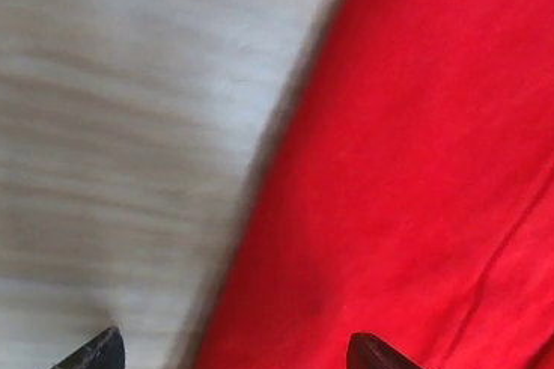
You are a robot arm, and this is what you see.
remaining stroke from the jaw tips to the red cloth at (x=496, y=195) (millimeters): 41
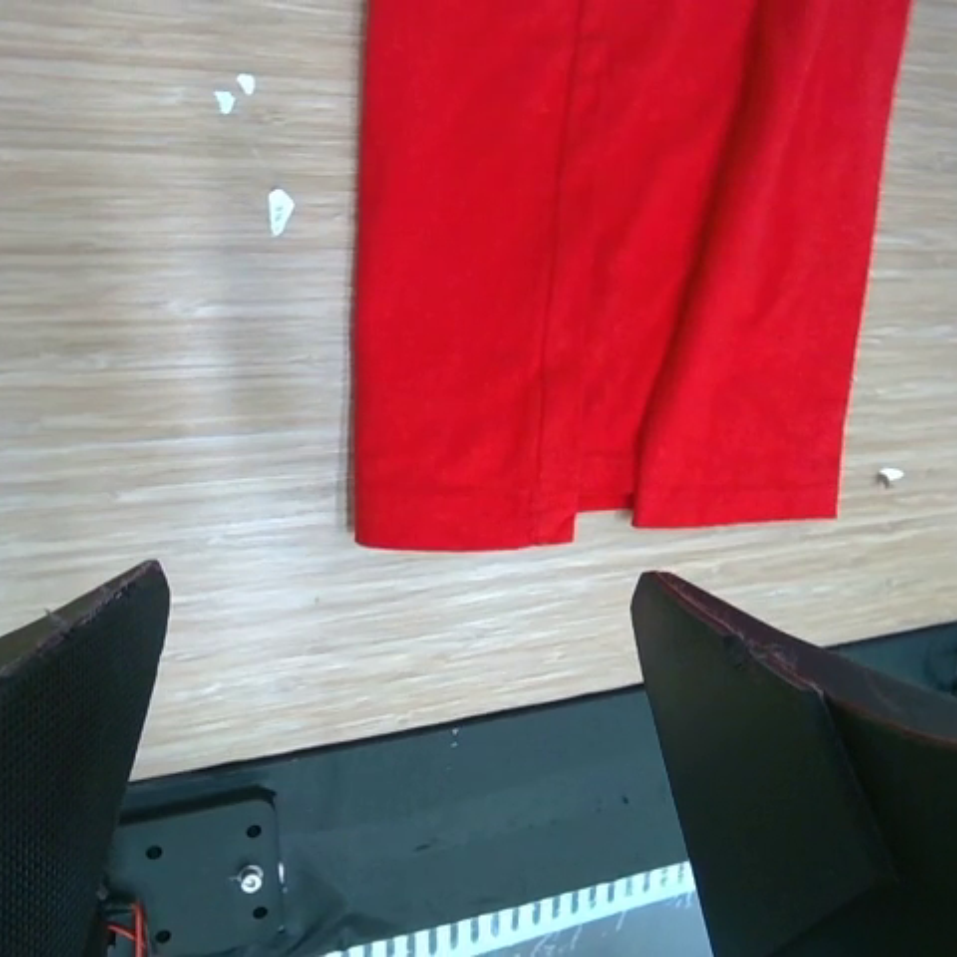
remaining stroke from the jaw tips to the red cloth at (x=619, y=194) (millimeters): 223
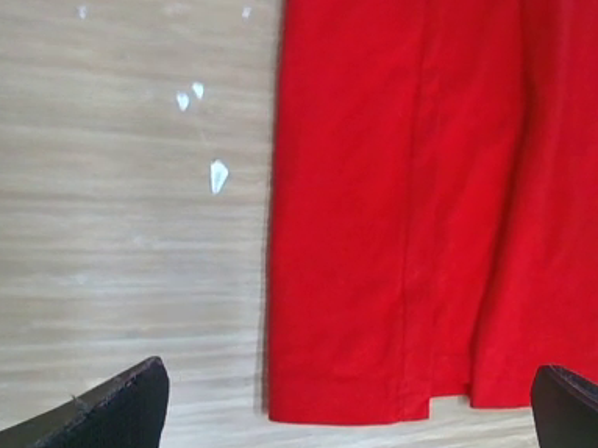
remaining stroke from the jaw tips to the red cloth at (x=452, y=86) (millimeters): 262
